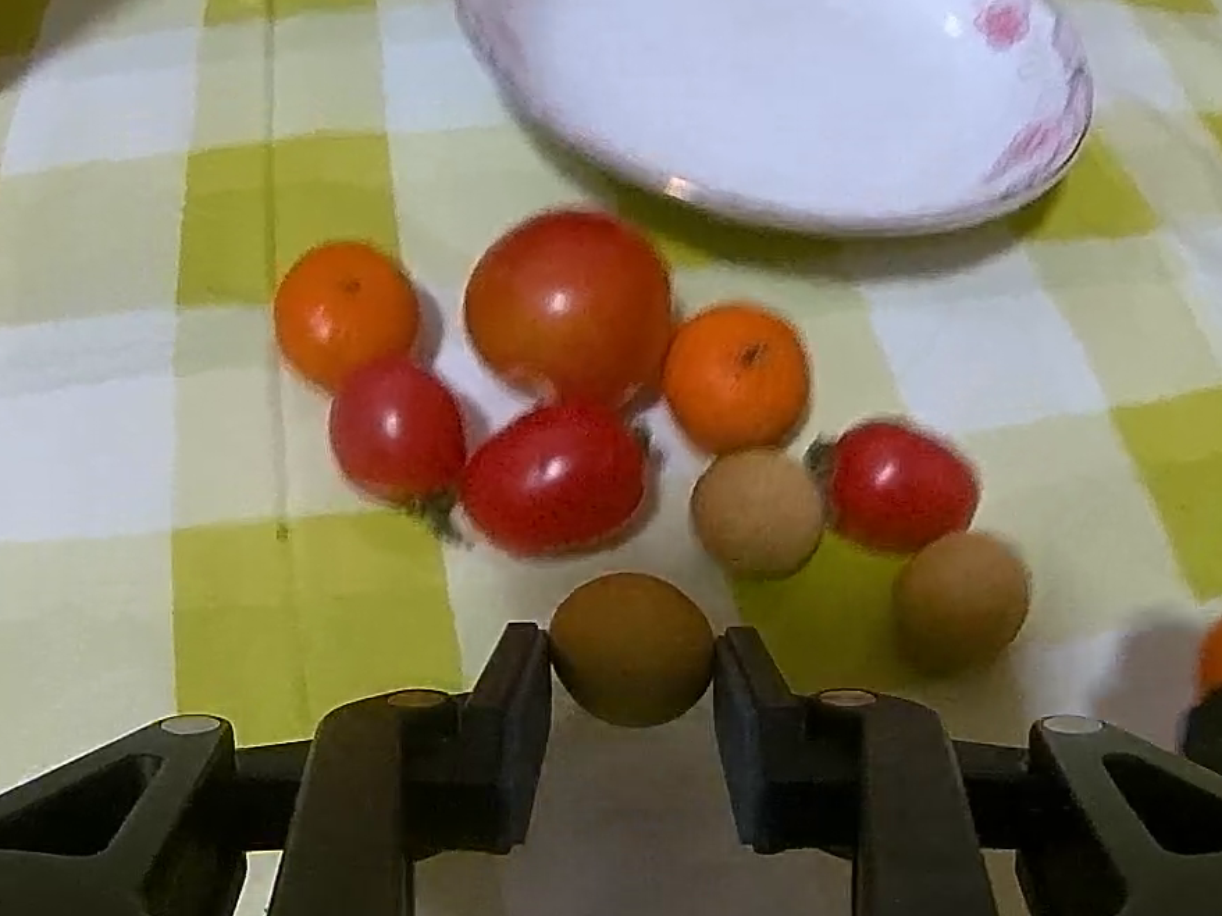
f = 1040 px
A gripper closing on the big tomato seen at <567, 306> needs an opening of about 4 cm.
The distance from the camera to the white floral plate is 30 cm.
From the lens, the big tomato seen at <567, 306> is about 20 cm away.
In the real scene, the white floral plate seen at <768, 35> and the big tomato seen at <567, 306> are separated by 15 cm, point to point.
